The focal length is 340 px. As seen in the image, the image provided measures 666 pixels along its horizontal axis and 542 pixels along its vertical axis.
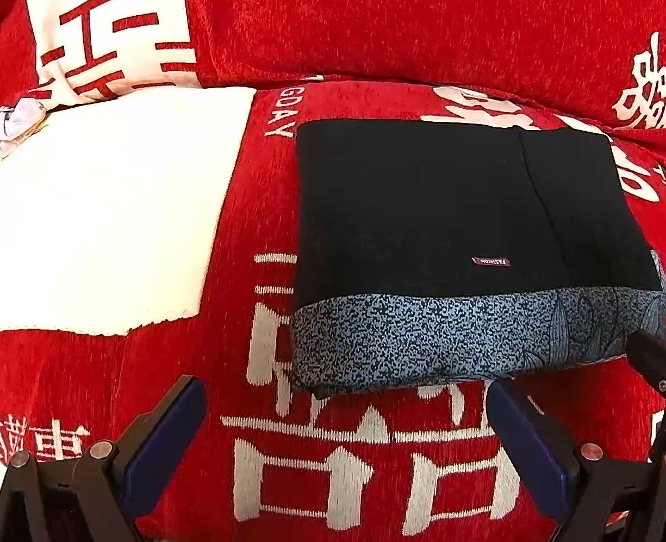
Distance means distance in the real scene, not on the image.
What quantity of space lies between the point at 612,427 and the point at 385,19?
47.1 centimetres

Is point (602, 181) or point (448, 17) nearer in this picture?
point (602, 181)

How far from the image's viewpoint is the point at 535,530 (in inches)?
5.67

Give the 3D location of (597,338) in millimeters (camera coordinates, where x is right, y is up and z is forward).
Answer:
(153, -38, 147)

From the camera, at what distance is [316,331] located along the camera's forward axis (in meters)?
0.156

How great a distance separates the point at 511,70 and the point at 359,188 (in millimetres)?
343

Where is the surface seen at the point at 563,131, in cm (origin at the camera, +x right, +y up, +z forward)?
(19.3, 12.0, 21.6)

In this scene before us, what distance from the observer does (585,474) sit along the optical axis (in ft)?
0.166

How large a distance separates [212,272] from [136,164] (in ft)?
0.614

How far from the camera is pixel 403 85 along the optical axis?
399 mm

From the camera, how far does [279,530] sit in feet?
0.531

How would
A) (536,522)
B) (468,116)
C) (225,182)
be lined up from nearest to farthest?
1. (536,522)
2. (225,182)
3. (468,116)

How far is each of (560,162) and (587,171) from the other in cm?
2.6

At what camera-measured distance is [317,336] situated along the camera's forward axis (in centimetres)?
15.5

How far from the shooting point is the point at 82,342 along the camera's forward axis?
0.216 m

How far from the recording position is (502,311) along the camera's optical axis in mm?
146

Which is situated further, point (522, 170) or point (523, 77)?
point (523, 77)

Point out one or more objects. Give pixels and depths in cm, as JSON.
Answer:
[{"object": "red sofa cover", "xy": [342, 455], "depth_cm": 17.6}, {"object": "folded pants", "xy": [472, 248], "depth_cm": 17.2}, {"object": "cream cloth", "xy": [86, 215], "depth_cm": 27.2}]
